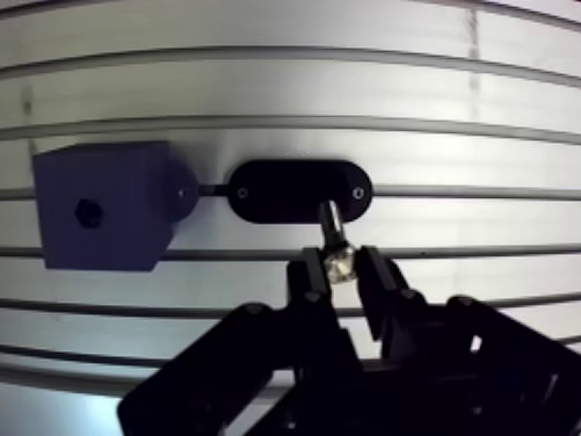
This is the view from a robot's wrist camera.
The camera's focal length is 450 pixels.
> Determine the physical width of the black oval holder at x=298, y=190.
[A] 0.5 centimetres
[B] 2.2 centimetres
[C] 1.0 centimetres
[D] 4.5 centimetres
D
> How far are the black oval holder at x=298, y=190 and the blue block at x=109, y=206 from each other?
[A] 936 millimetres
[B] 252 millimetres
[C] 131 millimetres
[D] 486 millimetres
C
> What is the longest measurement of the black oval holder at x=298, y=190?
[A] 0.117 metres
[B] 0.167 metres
A
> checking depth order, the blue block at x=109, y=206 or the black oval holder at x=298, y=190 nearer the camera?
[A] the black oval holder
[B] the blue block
B
